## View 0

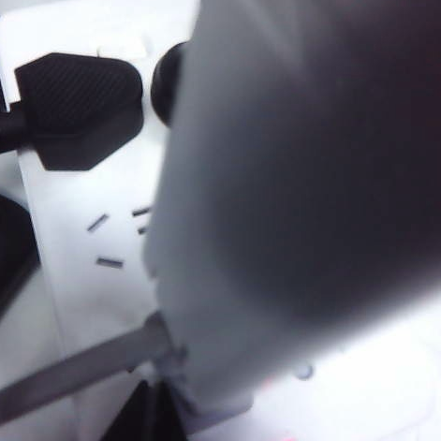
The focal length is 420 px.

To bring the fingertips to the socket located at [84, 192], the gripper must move 2.6 cm left, 2.2 cm up and 5.5 cm forward.
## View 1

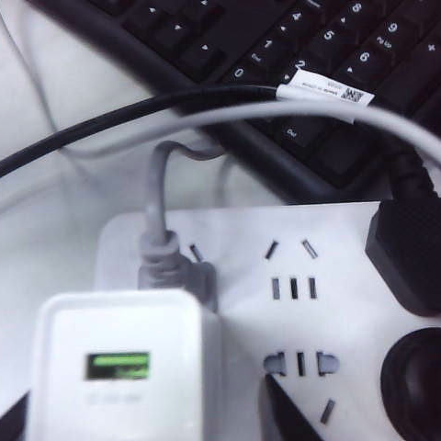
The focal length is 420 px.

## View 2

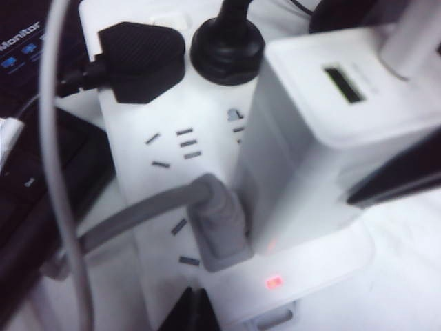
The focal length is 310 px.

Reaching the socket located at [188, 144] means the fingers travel 0.8 cm left, 2.0 cm up and 6.3 cm forward.
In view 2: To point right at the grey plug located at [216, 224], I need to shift 0.6 cm right and 1.8 cm up.
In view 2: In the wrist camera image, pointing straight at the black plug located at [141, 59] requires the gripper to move up.
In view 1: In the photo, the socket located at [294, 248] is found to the right of the gripper.
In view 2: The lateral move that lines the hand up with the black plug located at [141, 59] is 2.9 cm left.
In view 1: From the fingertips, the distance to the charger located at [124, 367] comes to 2.1 cm.
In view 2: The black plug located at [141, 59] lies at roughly 13.7 cm from the camera.
